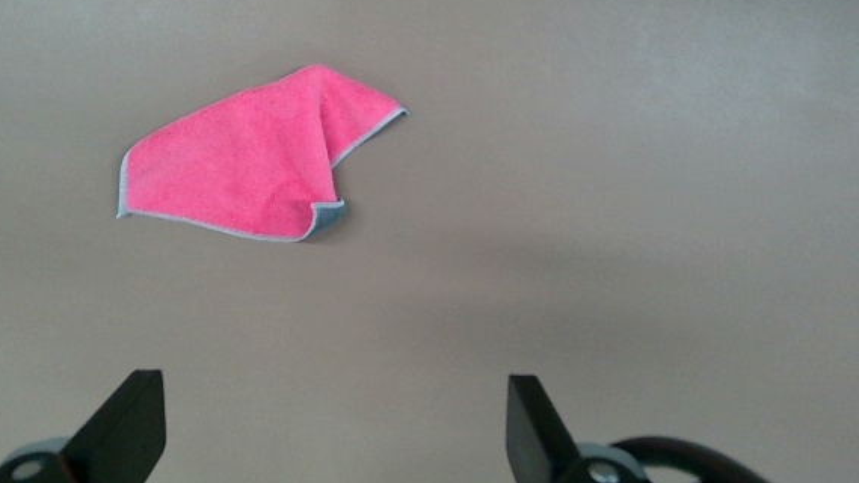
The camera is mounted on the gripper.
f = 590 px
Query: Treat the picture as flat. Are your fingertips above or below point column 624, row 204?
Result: below
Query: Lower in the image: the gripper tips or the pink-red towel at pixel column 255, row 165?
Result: the gripper tips
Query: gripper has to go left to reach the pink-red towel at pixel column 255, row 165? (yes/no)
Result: yes
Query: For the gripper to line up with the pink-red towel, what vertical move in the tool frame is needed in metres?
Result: up 0.020 m
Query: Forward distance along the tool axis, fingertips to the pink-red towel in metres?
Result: 0.409 m
